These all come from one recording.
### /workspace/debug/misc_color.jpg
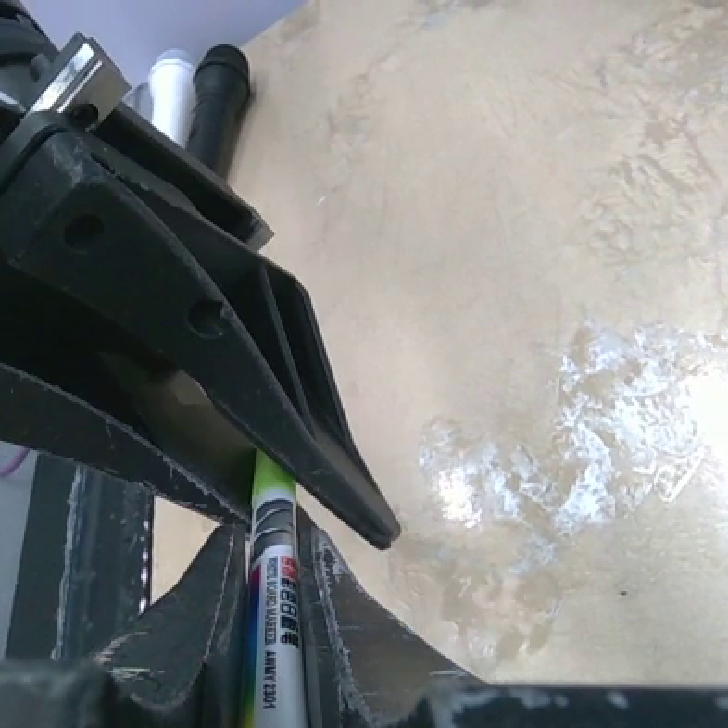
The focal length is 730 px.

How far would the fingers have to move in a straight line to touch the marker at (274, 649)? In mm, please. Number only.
43
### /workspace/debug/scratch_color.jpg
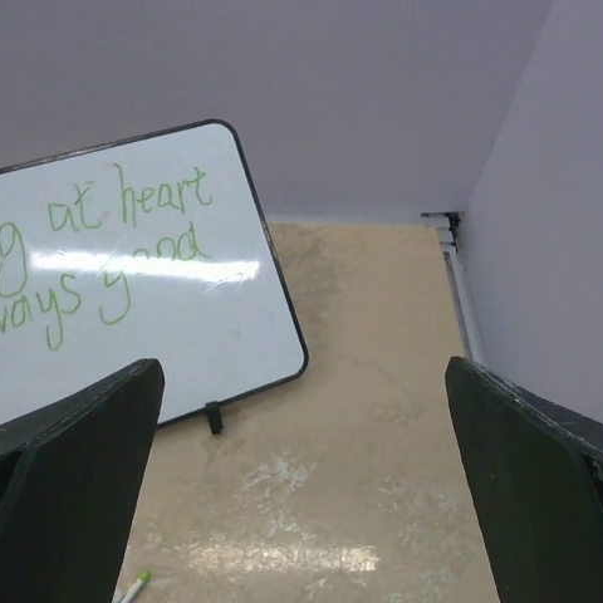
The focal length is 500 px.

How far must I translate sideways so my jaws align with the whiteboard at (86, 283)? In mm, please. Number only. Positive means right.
-226
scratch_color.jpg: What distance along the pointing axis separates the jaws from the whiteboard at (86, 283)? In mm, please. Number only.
260
